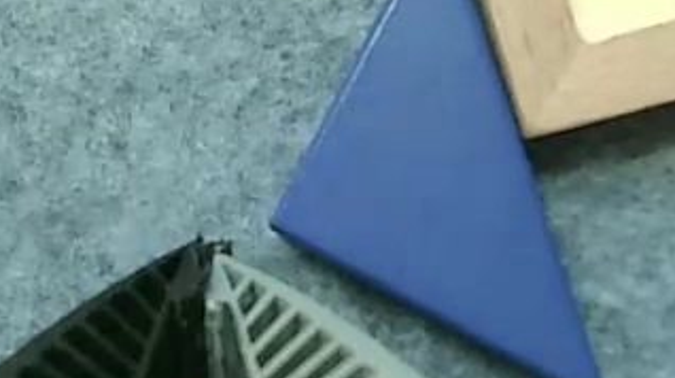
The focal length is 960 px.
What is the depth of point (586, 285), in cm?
12.7
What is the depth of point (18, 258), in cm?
13.9
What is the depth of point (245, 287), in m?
0.118
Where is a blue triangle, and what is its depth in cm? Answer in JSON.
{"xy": [440, 181], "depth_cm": 12.3}
